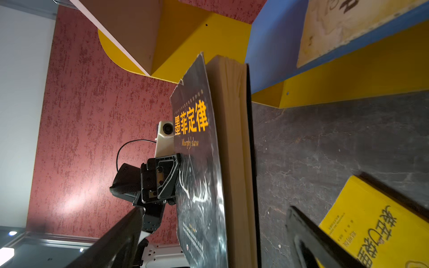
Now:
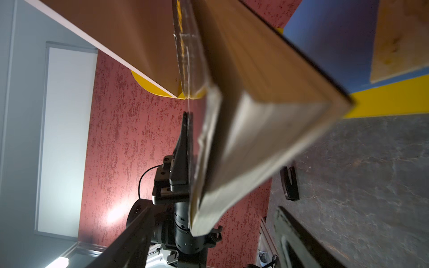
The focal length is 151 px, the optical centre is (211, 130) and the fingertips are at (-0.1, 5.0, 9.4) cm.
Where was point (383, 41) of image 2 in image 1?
[305, 38]
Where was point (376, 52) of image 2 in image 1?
[301, 46]
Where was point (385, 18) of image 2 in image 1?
[307, 22]
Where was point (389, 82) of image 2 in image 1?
[307, 68]
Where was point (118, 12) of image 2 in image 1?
out of view
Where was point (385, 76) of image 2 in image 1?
[304, 62]
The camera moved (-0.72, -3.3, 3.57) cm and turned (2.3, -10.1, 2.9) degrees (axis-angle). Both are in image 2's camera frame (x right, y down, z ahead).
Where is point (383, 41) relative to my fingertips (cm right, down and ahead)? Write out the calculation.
Match in image 1: (305, 38)
Lens distortion: small
Corrected for the turn = (305, 38) rotated by (-2.3, 10.1, -2.9) degrees = (338, 29)
Disparity in x = 338 - 383 = -45 px
Pixels from centre = 338 - 211 = 127 px
Depth = (focal length * move right - pixels from centre * move ahead) / disparity = (151 * (-0.72) - 127 * 3.57) / (-45) = (-108.72 - 453.39) / (-45) = -562.11 / (-45) = 12.5 cm
Right of the camera: about 14.3 cm
Down from the camera: about -6.9 cm
From the fingertips = (right, down, depth) - fingertips = (14.3, -6.9, 12.5) - (-0.1, 5.0, 9.4) = (14.4, -11.9, 3.1) cm
Between the fingers? no
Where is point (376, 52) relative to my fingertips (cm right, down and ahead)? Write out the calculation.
Match in image 1: (301, 46)
Lens distortion: small
Corrected for the turn = (301, 46) rotated by (-2.3, 10.1, -2.9) degrees = (334, 38)
Disparity in x = 334 - 376 = -42 px
Pixels from centre = 334 - 211 = 123 px
Depth = (focal length * move right - pixels from centre * move ahead) / disparity = (151 * (-0.72) - 123 * 3.57) / (-42) = (-108.72 - 439.11) / (-42) = -547.83 / (-42) = 13.0 cm
Right of the camera: about 14.3 cm
Down from the camera: about -6.3 cm
From the fingertips = (right, down, depth) - fingertips = (14.3, -6.3, 13.0) - (-0.1, 5.0, 9.4) = (14.4, -11.3, 3.6) cm
Between the fingers? no
